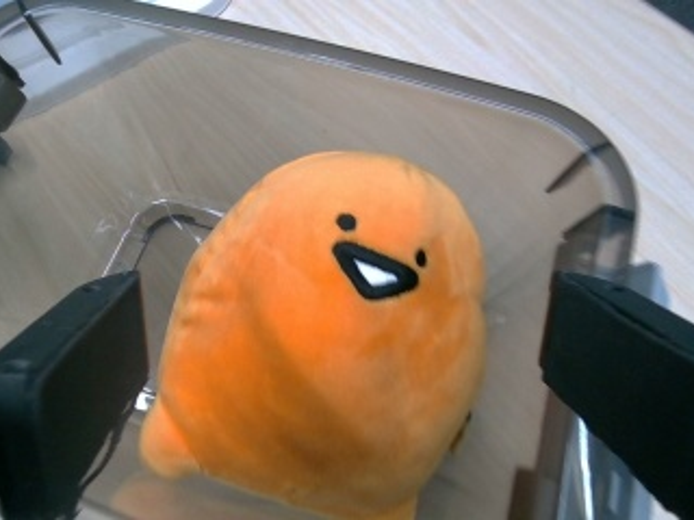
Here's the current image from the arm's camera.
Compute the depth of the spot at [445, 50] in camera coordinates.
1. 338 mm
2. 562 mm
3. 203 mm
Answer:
1
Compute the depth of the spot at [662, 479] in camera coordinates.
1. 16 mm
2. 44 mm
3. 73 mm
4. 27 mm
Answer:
3
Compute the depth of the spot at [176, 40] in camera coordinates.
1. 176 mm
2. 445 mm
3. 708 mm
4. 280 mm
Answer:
1
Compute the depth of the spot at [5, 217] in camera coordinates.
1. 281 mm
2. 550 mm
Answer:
1
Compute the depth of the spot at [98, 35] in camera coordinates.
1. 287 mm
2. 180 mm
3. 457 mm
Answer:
2
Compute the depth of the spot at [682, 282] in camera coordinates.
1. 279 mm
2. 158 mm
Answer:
1
